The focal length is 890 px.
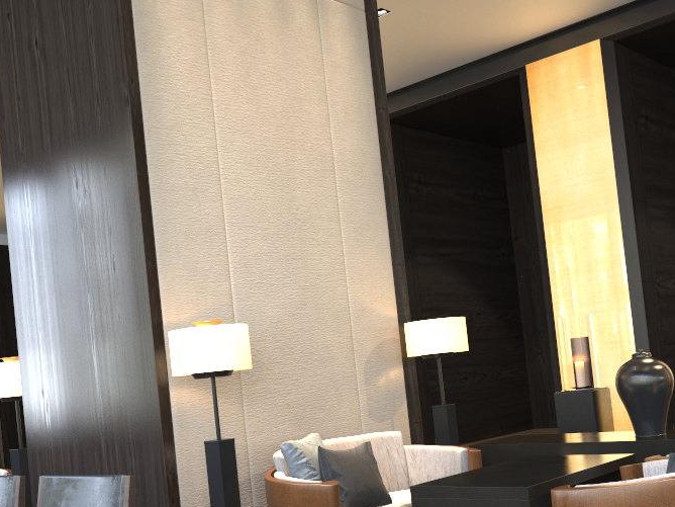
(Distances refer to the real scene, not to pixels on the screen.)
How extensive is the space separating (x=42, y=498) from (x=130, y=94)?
2.38m

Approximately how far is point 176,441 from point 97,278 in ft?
3.11

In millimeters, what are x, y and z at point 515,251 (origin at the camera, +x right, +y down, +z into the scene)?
(2600, -13, 13358)

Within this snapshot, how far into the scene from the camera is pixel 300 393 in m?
4.98

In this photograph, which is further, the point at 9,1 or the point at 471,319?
the point at 471,319

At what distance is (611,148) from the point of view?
9.42 metres

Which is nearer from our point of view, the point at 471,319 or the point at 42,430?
the point at 42,430

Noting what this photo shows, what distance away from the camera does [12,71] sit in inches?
201

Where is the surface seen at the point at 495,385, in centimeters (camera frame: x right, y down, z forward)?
(219, 182, 1242)

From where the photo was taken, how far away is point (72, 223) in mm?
4699

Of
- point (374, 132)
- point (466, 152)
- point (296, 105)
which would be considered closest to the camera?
point (296, 105)

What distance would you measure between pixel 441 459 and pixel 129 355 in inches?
76.1

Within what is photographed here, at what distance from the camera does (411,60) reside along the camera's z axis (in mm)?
10139

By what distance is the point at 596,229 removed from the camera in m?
9.48

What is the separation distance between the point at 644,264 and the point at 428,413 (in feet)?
10.7

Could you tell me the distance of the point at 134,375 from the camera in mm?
4319

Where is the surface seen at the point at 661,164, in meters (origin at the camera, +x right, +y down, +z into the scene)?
(3.48, -0.94, 10.06)

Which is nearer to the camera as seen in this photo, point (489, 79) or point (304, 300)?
point (304, 300)

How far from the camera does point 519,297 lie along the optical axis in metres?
13.3

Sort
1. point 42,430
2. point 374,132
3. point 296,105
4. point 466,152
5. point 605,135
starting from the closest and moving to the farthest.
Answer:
1. point 42,430
2. point 296,105
3. point 374,132
4. point 605,135
5. point 466,152

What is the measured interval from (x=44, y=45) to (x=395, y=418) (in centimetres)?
299

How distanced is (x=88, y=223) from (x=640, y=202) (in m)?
6.54

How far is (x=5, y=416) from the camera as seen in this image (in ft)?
52.8
